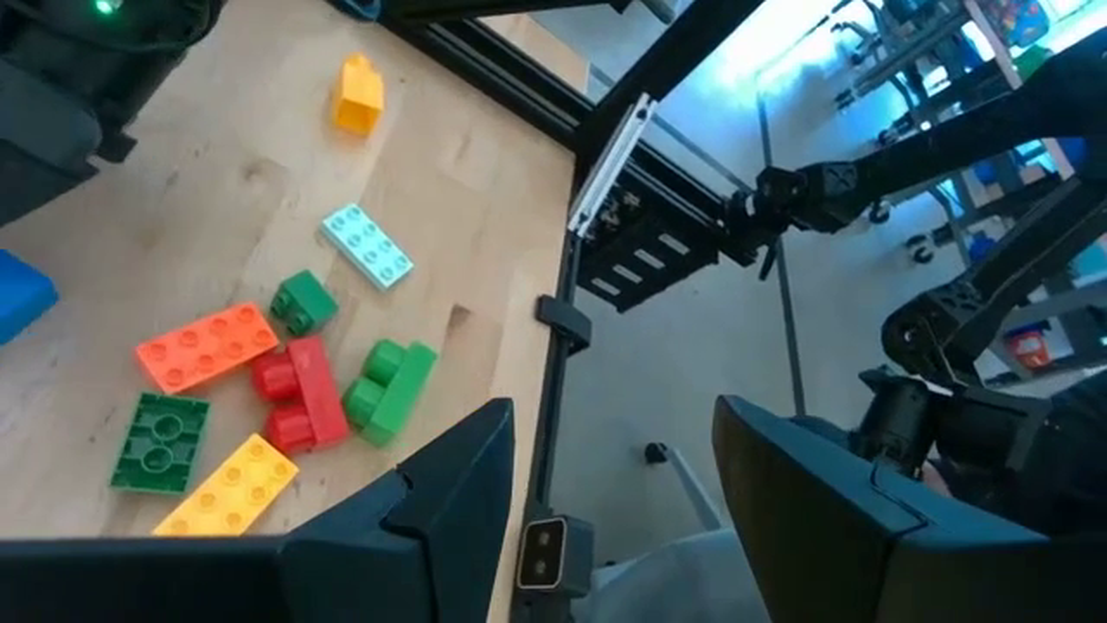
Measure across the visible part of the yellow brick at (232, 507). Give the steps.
True span ≈ 3.1 cm
Edge pixels: (206, 481), (250, 525)
Apparent span = sqrt((250 - 206)^2 + (525 - 481)^2) = 62 px
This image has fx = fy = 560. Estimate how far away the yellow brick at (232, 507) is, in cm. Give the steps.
Depth = focal length * true span / apparent span = 560 * 3.1 / 62 = 28.0 cm
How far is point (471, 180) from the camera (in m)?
0.506
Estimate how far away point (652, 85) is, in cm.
53.7
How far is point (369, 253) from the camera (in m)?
0.403
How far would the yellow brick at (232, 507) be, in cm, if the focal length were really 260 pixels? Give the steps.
Depth = focal length * true span / apparent span = 260 * 3.1 / 62 = 13.0 cm
